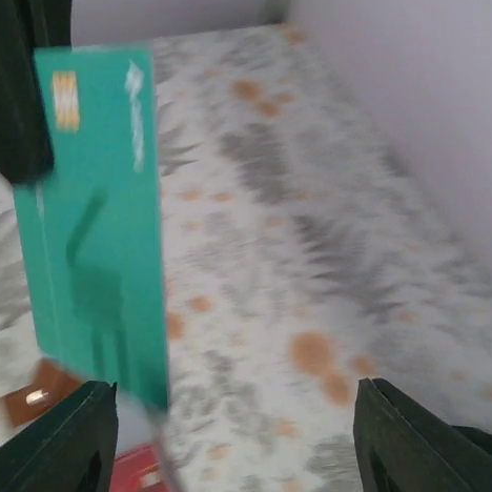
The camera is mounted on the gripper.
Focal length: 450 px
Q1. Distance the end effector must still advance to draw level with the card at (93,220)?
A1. 2.4 centimeters

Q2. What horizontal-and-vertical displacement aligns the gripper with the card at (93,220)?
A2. 3.5 centimeters left, then 3.2 centimeters up

